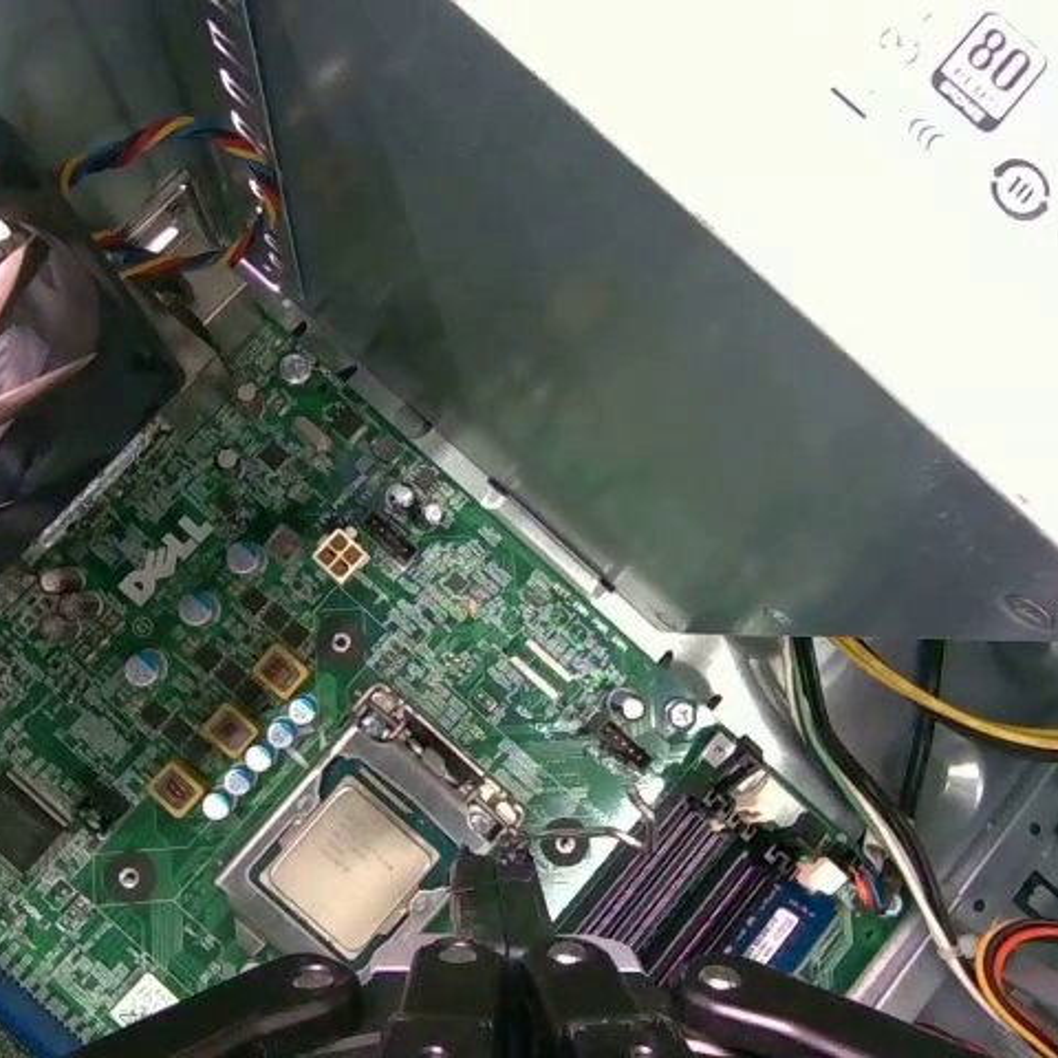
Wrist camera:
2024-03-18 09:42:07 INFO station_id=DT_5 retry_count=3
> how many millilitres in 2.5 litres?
2500 ml
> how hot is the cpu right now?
Can't tell from a photo.
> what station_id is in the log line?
DT_5
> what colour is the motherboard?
The motherboard is green.
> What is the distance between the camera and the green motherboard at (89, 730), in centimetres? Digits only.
21.1
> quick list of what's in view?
An open PC case with a Dell motherboard, a CPU in its socket, a RAM stick, a power supply, a fan, some cables and the black gripper.
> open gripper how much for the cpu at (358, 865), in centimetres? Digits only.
3.1
